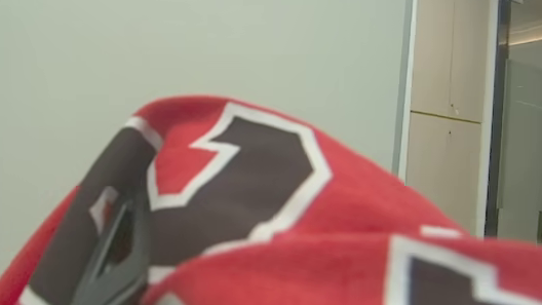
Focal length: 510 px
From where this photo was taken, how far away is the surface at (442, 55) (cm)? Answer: approx. 340.3 cm
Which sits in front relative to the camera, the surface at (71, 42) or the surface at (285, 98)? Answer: the surface at (71, 42)
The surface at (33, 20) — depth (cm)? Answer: approx. 74.0 cm
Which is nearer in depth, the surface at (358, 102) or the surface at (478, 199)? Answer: the surface at (358, 102)
